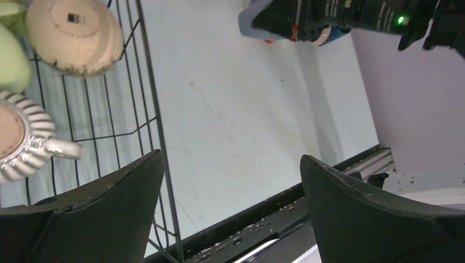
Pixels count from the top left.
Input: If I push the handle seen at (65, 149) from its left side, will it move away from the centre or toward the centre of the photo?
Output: toward the centre
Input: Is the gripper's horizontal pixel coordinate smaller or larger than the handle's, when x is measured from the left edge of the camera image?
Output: larger
